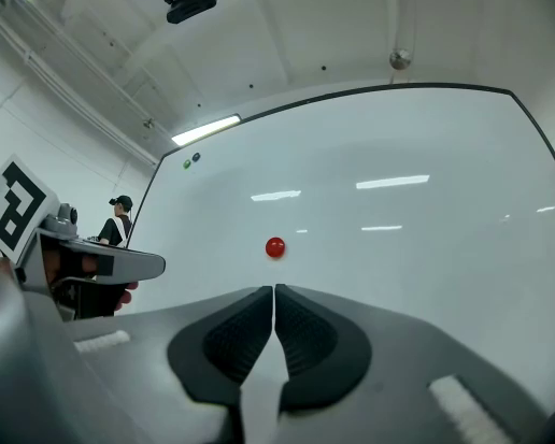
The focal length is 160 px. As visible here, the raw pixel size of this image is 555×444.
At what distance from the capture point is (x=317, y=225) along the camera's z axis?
0.740 feet

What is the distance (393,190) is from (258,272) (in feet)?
0.735

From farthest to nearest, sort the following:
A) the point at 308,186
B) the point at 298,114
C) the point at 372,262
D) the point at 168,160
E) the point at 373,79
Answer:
1. the point at 373,79
2. the point at 168,160
3. the point at 298,114
4. the point at 308,186
5. the point at 372,262

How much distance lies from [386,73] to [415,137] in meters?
2.412

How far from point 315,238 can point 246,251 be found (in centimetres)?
11.0

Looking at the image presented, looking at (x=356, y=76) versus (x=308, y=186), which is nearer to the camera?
(x=308, y=186)

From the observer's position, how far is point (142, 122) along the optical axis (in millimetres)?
1781

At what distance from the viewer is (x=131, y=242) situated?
1.447ft

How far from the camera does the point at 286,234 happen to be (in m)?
0.239

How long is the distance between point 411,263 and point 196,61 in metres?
2.901

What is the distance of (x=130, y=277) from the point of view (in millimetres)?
114

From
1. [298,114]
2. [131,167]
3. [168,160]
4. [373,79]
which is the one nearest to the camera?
[298,114]

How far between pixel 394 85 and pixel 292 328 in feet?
1.497

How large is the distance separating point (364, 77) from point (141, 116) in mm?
3236

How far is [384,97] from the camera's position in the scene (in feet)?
0.785

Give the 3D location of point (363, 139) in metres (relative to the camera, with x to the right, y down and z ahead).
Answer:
(0.146, -0.136, 0.235)

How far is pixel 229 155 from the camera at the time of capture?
36.0cm

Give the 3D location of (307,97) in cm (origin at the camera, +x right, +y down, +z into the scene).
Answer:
(40.0, -160.5, 173.5)

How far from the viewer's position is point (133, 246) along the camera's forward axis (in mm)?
423

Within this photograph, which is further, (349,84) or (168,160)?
(349,84)

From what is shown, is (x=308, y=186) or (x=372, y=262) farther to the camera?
(x=308, y=186)

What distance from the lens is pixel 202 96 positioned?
6.569ft

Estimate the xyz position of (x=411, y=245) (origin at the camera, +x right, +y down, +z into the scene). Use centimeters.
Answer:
(16.3, 3.2, 16.8)
